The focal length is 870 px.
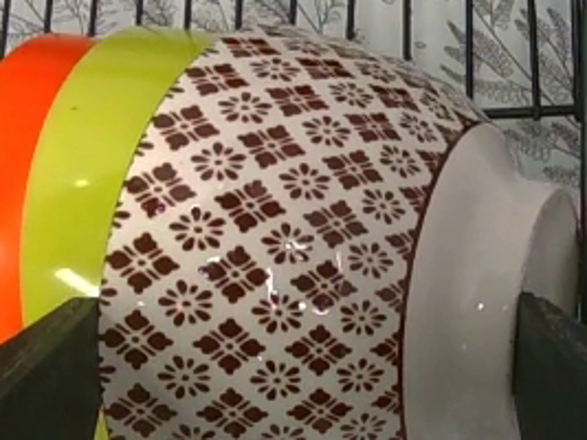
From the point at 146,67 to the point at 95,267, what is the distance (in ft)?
0.141

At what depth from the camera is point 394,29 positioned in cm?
27.1

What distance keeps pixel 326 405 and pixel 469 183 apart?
4.5 cm

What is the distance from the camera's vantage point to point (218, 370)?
0.136 metres

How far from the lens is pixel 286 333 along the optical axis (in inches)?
5.29

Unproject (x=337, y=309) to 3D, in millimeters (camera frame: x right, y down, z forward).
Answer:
(7, 14, 134)

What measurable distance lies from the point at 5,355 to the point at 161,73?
75 millimetres

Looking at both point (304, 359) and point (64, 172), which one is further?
point (64, 172)

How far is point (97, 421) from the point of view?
0.483 feet

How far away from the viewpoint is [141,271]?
0.455 ft

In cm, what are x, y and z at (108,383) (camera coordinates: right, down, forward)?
(-3.0, 2.7, 14.1)

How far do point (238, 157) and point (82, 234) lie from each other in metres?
0.037

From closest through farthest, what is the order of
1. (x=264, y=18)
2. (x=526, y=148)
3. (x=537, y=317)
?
(x=537, y=317) → (x=526, y=148) → (x=264, y=18)

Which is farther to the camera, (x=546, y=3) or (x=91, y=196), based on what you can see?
(x=546, y=3)

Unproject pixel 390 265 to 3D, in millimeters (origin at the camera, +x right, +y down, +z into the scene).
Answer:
(15, 7, 136)

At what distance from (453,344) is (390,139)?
36 mm

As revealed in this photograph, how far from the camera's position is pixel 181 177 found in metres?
0.142

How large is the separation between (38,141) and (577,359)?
0.109 m

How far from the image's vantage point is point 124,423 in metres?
0.142

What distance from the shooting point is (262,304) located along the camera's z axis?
135 mm

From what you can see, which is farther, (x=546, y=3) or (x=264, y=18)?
(x=264, y=18)

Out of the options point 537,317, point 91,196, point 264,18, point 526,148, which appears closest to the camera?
point 537,317

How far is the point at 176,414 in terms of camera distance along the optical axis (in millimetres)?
139
